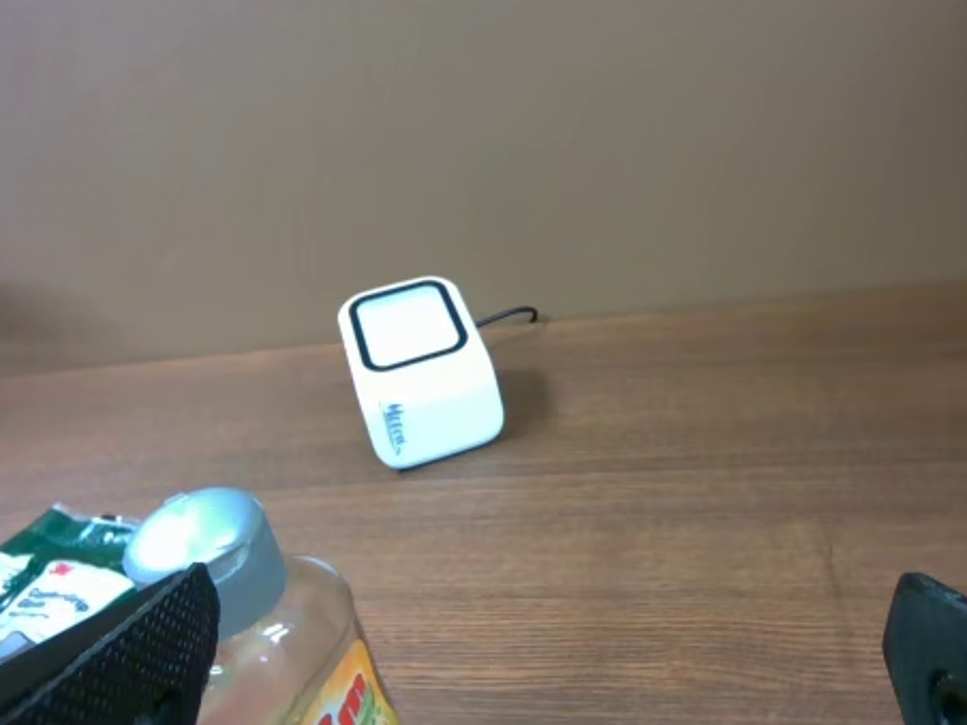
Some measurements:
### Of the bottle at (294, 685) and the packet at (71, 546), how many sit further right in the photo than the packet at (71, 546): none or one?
One

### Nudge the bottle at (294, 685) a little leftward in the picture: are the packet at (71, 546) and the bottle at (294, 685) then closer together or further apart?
Closer together

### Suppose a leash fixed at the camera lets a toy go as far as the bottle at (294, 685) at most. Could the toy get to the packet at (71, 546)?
No

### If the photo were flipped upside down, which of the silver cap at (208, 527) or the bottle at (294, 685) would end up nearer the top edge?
The bottle

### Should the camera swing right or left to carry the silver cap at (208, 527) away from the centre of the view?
Right

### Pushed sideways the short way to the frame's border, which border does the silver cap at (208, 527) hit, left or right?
Left

